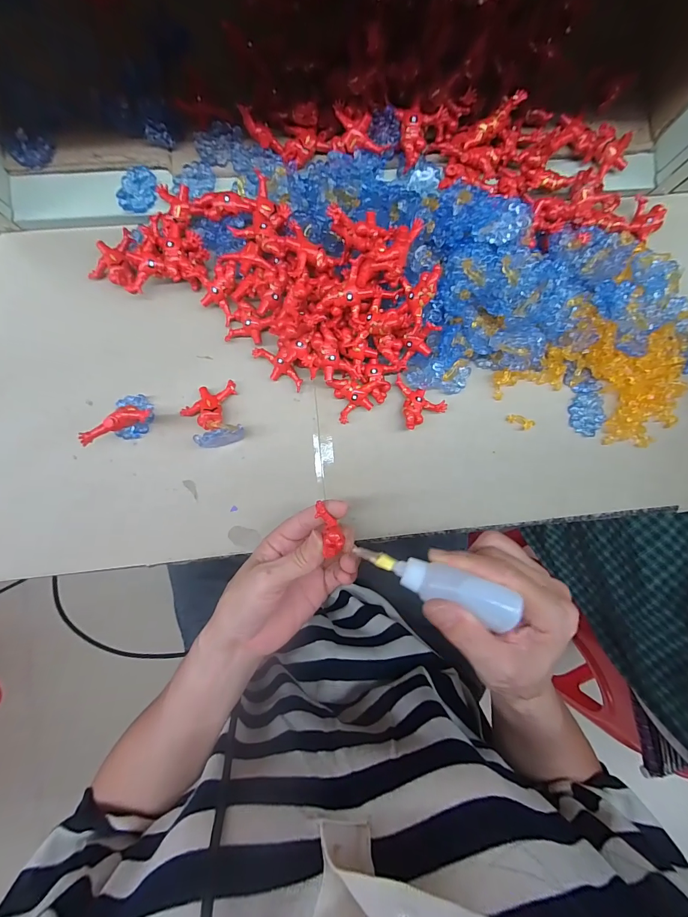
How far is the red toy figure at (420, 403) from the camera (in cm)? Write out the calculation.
Opposite edges: (395, 381), (446, 410)
Actual size ≈ 5.0 cm
Apparent size = √((446 − 395)² + (410 − 381)²) = 59 px
Focal length ≈ 370 px
Distance = focal length × actual size ÷ apparent size = 370 × 5.0 ÷ 59 = 31.4 cm
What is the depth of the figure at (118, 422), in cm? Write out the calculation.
Opposite edges: (79, 434), (151, 423)
Actual size ≈ 5.8 cm
Apparent size = √((151 − 79)² + (434 − 423)²) = 73 px
Distance = focal length × actual size ÷ apparent size = 370 × 5.8 ÷ 73 = 29.4 cm
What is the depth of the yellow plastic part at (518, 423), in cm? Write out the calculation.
Opposite edges: (506, 416), (533, 427)
Actual size ≈ 2.6 cm
Apparent size = √((533 − 506)² + (427 − 416)²) = 29 px
Distance = focal length × actual size ÷ apparent size = 370 × 2.6 ÷ 29 = 33.2 cm
